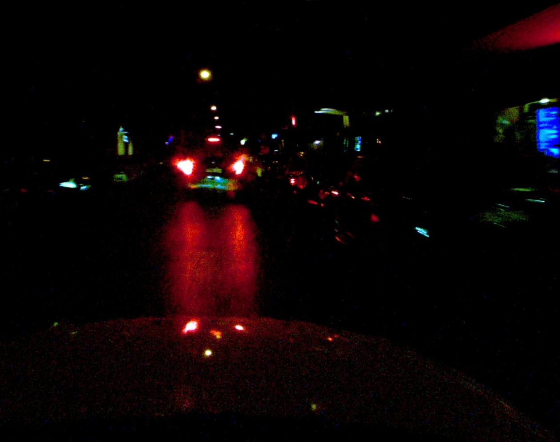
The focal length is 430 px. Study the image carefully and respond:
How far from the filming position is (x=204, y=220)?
29.8 feet

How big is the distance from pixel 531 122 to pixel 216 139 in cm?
802

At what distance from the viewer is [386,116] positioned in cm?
1991

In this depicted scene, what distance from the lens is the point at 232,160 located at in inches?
523

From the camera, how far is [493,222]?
4.69 m

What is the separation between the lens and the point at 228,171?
13.3 m

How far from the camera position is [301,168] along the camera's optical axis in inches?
365

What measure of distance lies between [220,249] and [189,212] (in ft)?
12.0

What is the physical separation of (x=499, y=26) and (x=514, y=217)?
19.0 feet

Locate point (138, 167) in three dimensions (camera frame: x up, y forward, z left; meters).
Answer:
(2.74, 22.52, 7.84)

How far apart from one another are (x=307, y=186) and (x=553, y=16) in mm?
5094

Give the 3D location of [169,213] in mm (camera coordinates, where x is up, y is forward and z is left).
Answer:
(127, 9914, 2640)

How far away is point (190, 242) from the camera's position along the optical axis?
708 cm

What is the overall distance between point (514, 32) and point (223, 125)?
7279mm

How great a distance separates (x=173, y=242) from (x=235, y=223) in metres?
2.04

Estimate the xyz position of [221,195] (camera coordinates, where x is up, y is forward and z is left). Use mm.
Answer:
(760, 13479, 1904)

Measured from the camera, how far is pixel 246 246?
281 inches

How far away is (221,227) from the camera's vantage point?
854 centimetres
